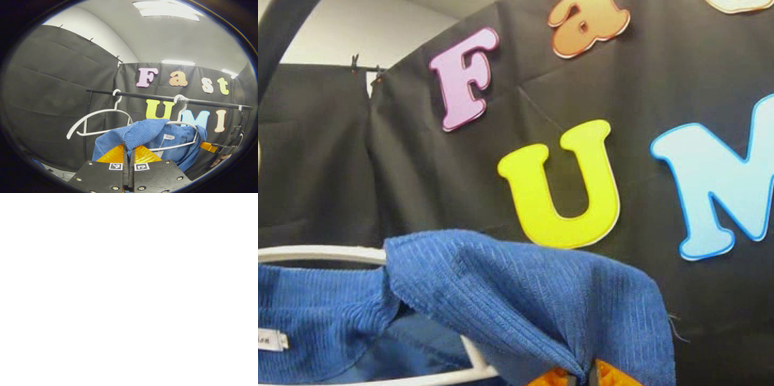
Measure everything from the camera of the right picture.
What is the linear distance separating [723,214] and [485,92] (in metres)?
0.74

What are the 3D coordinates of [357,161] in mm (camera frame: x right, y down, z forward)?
(-601, -137, 1189)

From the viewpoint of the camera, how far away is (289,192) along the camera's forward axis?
1.00 meters

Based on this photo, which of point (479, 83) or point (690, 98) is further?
point (479, 83)

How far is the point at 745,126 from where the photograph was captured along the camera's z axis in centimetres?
54.8

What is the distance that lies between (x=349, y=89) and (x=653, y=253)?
1.33 m

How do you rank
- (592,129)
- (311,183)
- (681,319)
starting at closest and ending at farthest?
(681,319)
(592,129)
(311,183)

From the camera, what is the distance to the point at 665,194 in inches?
25.48

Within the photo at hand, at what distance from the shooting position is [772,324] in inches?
18.10

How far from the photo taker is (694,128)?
24.07 inches

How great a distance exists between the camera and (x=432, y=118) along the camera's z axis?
1.09 metres

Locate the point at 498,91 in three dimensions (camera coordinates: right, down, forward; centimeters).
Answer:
(-5.8, -33.1, 94.6)

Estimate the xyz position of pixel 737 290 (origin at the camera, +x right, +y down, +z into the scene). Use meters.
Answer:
(0.408, 0.210, 0.520)

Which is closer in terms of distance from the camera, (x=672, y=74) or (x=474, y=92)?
(x=672, y=74)

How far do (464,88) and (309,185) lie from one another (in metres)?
0.66

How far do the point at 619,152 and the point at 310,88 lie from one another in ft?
3.99

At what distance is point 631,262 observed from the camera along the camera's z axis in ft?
2.22

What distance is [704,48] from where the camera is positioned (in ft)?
1.98

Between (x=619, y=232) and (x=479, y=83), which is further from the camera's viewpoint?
(x=479, y=83)

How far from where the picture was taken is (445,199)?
101.8cm

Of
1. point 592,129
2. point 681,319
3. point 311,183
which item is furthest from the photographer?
point 311,183

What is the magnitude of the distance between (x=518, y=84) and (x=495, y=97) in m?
0.08

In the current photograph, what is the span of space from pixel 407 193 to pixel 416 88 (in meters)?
0.42
